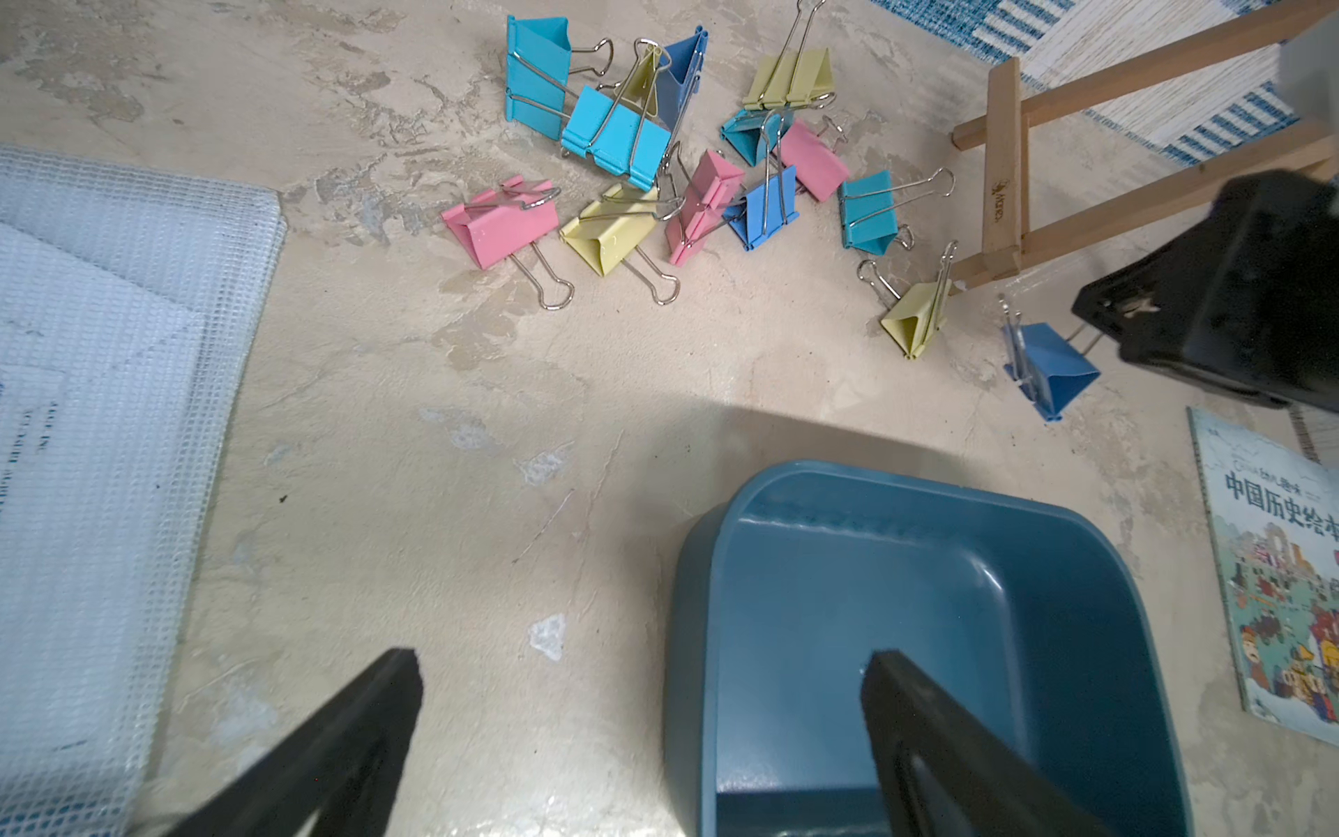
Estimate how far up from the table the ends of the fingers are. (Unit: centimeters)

The fingertips are 12.1 cm off the table.

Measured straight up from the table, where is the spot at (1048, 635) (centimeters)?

Measured up from the table, the spot at (1048, 635) is at 2.3 cm.

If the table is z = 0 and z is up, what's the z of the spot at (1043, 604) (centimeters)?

Relative to the table, the height of the spot at (1043, 604) is 2.6 cm.

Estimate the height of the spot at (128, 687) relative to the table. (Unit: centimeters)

Measured up from the table, the spot at (128, 687) is at 0.0 cm.

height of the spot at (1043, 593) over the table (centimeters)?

Relative to the table, the height of the spot at (1043, 593) is 2.8 cm.

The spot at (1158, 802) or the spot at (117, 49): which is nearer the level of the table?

The one that's lower is the spot at (117, 49).

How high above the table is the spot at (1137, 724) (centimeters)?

The spot at (1137, 724) is 5.2 cm above the table.

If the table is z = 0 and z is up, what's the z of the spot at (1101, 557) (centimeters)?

Measured up from the table, the spot at (1101, 557) is at 6.3 cm.

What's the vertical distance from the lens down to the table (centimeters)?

The lens's height over the table is 22.2 cm.

